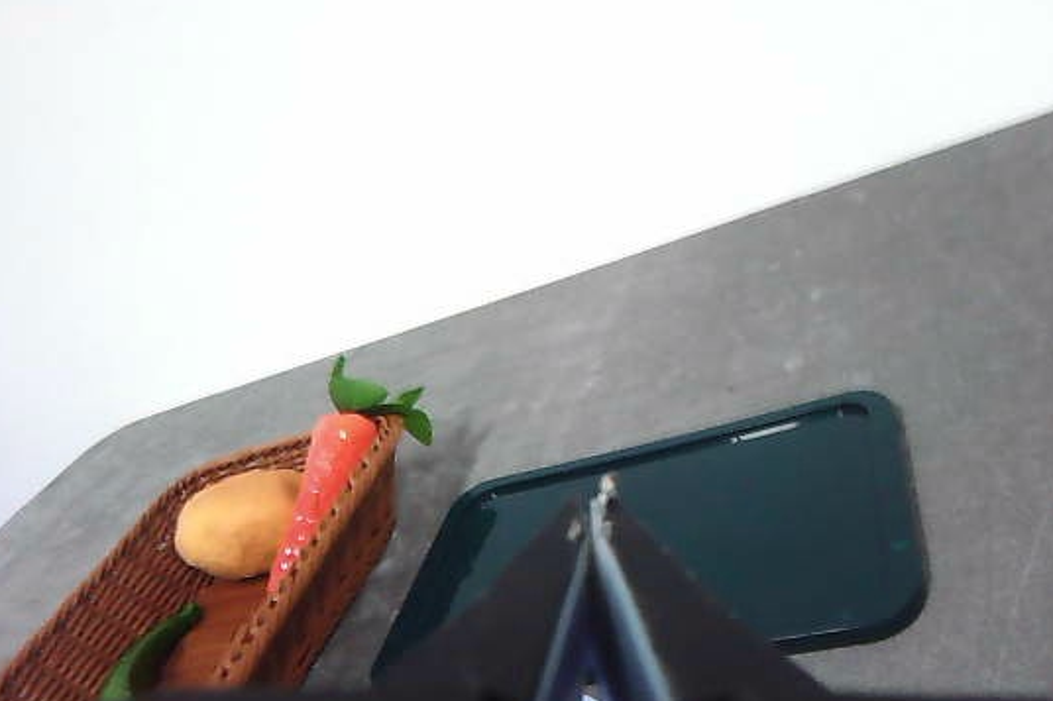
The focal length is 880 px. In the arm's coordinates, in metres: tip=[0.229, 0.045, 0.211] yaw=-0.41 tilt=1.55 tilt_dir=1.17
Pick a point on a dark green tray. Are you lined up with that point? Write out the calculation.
Dark green tray: at (786, 507)
Spot straight below the gripper: below the image
Offset right in the image ≈ 0.030 m
Offset up in the image ≈ 0.255 m
Image right, in the arm's axes = (cos(yaw), sin(yaw)) = (cos(-0.41), sin(-0.41)) = (0.917, -0.399)
Image up, in the arm's axes = (-sin(yaw), cos(yaw)) = (0.399, 0.917)
Move = offset right × image right + offset up × image up = 0.030 × (0.917, -0.399) + 0.255 × (0.399, 0.917) = (0.129, 0.222) m
Target = tip + move = (0.229, 0.045) + (0.129, 0.222) = (0.358, 0.267) m
Length of the move = √(0.129² + 0.222²) = 0.257 m
Lined up (within 0.02 m)? 0.257 ≥ 0.02, so no
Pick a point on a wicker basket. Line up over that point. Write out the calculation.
Wicker basket: at (254, 637)
Spot straight below the gripper: below the image
Offset right in the image ≈ -0.219 m
Offset up in the image ≈ 0.225 m
Image right, in the arm's axes = (cos(yaw), sin(yaw)) = (cos(-0.41), sin(-0.41)) = (0.917, -0.399)
Image up, in the arm's axes = (-sin(yaw), cos(yaw)) = (0.399, 0.917)
Move = offset right × image right + offset up × image up = -0.219 × (0.917, -0.399) + 0.225 × (0.399, 0.917) = (-0.111, 0.294) m
Target = tip + move = (0.229, 0.045) + (-0.111, 0.294) = (0.118, 0.339) m
Length of the move = √((-0.111)² + 0.294²) = 0.314 m
Lined up already (within 0.02 m)? 0.314 ≥ 0.02, so no
